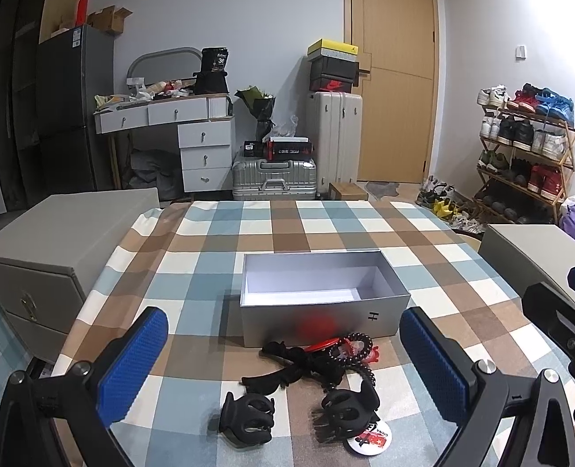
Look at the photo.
In this image, the depth of the point at (82, 113) is roughly 130.1 cm.
From the viewpoint of this photo, the point at (431, 200) is 171.4 cm away.
The camera is separated from the point at (86, 107) by 132.0 cm.
The segment joining the point at (86, 107) and the point at (507, 209) has a length of 272.9 cm.
The point at (302, 328) appears at a camera distance of 27.2 cm.
Of the point at (368, 434) and the point at (436, 334), the more remote from the camera is the point at (368, 434).
The distance of the point at (302, 328) from the point at (431, 200) is about 178.0 cm.
The point at (507, 209) has a depth from the camera of 119.7 cm.
